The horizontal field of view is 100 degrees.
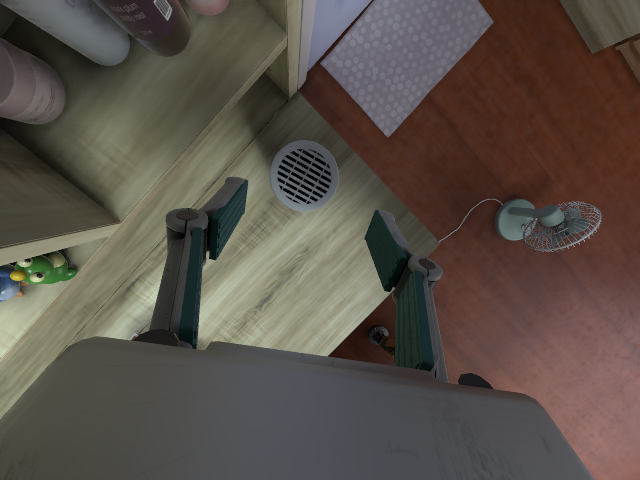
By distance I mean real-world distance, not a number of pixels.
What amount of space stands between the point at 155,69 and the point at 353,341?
1270 mm

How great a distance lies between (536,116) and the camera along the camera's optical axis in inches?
45.55

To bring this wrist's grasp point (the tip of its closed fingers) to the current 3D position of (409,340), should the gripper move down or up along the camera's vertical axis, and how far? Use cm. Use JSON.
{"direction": "down", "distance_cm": 4.9}

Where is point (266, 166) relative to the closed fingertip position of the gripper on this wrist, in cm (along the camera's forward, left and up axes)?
(19.7, 6.7, 8.9)

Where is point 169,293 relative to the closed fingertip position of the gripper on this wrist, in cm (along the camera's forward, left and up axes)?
(-8.4, 4.3, -3.0)

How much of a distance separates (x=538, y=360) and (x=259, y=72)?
1.86 m

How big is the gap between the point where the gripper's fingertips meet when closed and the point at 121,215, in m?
0.16

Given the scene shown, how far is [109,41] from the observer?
0.18 meters

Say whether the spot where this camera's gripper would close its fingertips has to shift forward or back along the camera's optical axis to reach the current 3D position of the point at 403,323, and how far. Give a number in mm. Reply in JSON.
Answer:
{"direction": "back", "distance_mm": 57}

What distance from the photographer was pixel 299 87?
1031mm

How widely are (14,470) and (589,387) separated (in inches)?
88.51

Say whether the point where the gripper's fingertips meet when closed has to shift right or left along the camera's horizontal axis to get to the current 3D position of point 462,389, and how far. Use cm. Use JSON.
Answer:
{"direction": "right", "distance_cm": 3.7}

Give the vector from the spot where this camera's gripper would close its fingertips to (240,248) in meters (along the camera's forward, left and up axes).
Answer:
(0.215, 0.108, -0.024)

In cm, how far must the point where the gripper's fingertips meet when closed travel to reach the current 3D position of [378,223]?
4.4

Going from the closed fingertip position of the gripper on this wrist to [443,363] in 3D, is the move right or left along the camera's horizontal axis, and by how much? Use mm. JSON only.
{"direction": "right", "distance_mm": 49}

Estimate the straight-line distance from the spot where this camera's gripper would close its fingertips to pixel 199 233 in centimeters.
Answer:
7.6

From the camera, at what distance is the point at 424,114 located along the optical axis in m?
1.11

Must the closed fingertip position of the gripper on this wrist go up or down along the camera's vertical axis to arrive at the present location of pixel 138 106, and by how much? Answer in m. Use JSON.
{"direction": "up", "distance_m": 0.090}

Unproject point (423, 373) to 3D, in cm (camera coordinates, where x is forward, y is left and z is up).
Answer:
(6.4, -2.5, -3.2)

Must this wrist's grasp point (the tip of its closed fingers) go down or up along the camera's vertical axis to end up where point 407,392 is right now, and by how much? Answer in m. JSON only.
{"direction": "down", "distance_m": 0.042}
